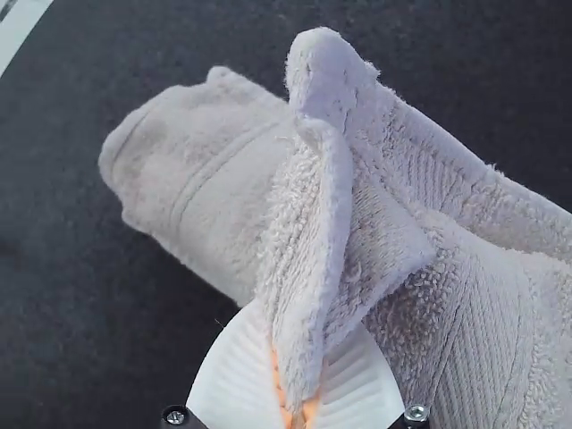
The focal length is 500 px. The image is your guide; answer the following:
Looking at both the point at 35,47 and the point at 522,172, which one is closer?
the point at 522,172

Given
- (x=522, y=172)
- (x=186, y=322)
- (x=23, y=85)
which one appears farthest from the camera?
(x=23, y=85)

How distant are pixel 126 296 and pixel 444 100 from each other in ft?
0.638

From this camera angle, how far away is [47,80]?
365 mm

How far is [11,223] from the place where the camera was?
1.080ft

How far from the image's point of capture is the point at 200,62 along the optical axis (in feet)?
0.947

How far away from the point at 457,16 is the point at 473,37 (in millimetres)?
17

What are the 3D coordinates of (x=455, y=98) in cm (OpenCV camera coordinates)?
(7.6, -5.9, 21.4)

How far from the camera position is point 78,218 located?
0.292 m

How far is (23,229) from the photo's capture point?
0.318m

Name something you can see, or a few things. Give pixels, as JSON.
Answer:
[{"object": "towel", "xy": [214, 170]}]

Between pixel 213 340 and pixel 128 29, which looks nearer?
pixel 213 340

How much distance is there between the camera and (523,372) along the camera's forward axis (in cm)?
14.6

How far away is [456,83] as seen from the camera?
0.216 meters

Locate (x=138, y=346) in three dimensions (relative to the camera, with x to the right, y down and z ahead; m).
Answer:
(-0.081, 0.064, 0.243)

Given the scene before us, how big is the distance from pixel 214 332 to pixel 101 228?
0.107 m

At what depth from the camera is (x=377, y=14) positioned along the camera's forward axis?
0.247 metres

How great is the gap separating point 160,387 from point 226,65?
0.610ft
